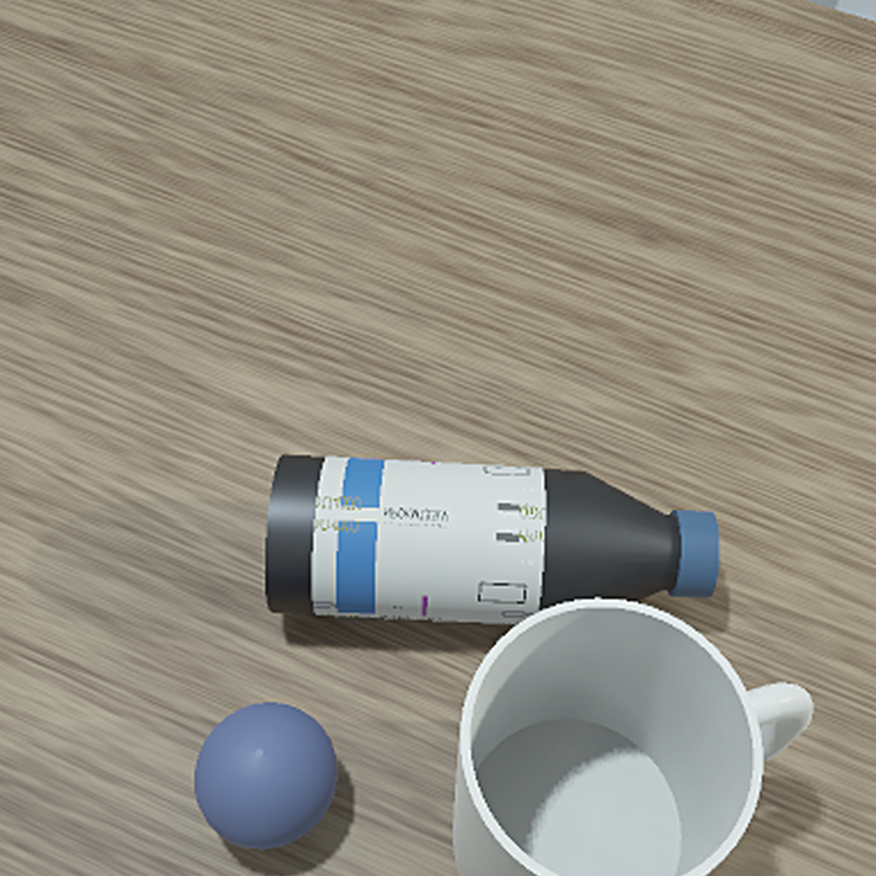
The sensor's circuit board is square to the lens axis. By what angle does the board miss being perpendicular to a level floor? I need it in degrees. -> 57
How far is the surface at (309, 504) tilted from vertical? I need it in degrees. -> 84
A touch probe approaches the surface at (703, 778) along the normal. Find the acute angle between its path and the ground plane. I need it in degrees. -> 1
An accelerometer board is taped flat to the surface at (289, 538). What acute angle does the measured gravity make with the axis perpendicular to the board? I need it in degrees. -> 31
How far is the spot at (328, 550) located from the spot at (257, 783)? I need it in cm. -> 7.3
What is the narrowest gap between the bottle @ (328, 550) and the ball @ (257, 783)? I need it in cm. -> 3.2
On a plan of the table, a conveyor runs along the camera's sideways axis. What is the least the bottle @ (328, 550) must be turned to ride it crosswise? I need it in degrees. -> 89
